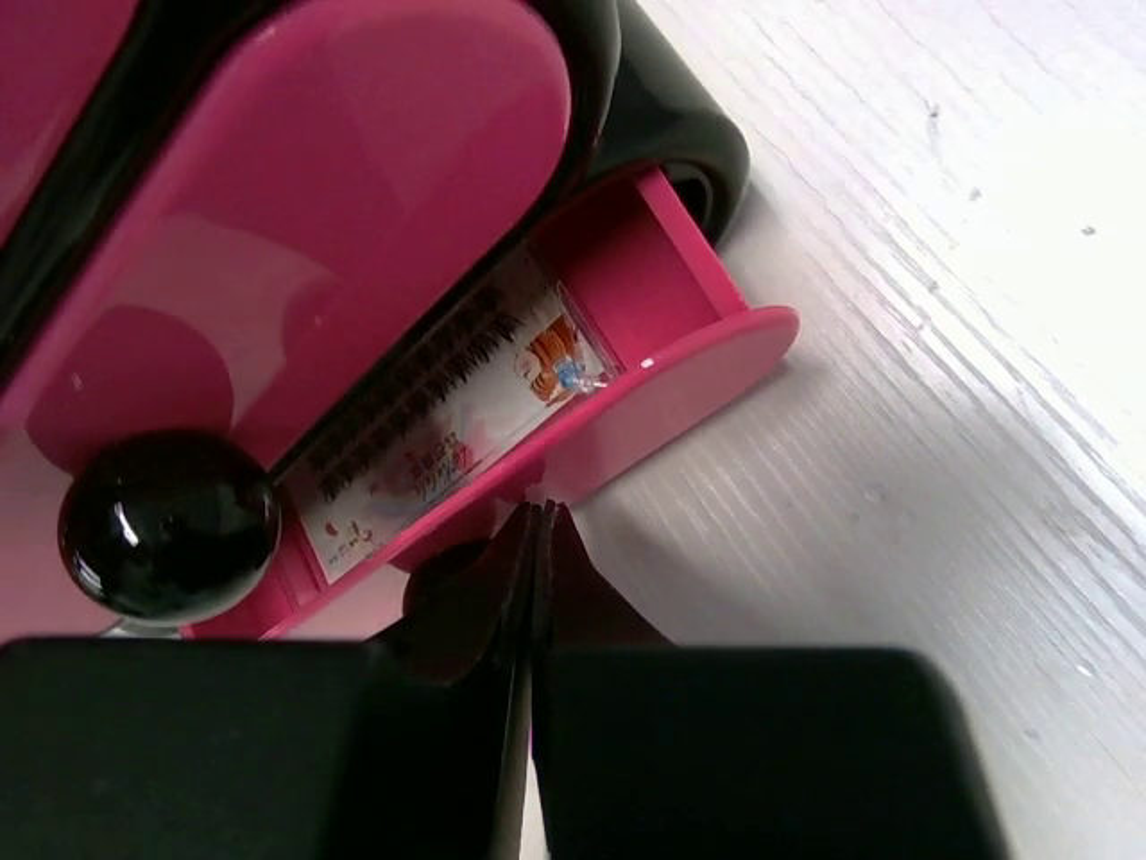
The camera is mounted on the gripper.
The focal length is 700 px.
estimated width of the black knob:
30 mm
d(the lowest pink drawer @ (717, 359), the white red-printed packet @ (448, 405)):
74 mm
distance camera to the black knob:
102 mm
